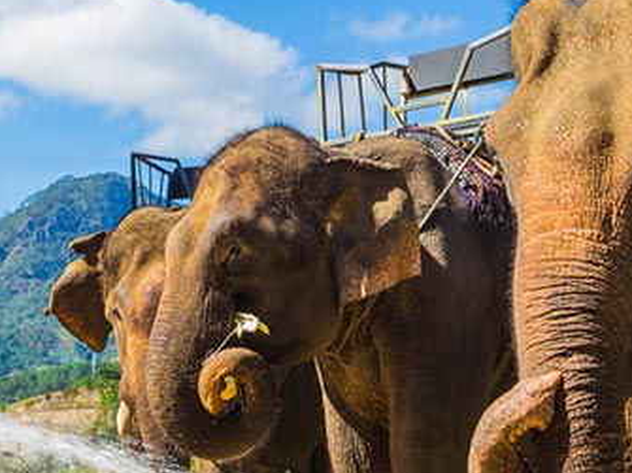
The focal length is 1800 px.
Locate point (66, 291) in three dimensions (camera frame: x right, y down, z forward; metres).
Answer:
(-1.69, 0.37, 12.19)

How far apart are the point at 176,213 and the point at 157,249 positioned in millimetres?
347

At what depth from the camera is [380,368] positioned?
8794 millimetres

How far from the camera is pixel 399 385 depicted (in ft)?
27.7

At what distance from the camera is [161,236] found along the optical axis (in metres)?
10.9

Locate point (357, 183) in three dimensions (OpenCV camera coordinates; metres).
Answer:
(0.20, -0.25, 8.72)

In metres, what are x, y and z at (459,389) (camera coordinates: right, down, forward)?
(0.67, 0.71, 8.42)

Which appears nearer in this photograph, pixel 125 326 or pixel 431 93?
pixel 125 326

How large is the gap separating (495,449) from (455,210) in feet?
13.1

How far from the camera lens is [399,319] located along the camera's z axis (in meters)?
8.59

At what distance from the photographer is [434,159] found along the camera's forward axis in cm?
947

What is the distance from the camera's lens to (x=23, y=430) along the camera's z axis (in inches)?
406

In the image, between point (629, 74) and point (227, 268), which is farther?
point (227, 268)

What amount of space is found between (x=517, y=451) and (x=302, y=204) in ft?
11.8

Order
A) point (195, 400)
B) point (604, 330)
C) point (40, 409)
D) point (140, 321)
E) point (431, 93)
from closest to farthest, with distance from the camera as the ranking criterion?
point (604, 330), point (195, 400), point (140, 321), point (431, 93), point (40, 409)

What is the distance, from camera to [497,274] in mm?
9078

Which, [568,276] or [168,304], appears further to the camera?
[168,304]

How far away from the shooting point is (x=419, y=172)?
9.27 meters

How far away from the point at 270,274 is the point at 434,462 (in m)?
1.17

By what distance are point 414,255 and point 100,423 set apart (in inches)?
572

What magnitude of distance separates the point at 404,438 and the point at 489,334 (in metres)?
0.83

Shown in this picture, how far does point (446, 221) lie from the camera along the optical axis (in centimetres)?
896

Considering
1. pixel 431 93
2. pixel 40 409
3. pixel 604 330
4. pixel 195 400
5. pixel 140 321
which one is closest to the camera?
pixel 604 330
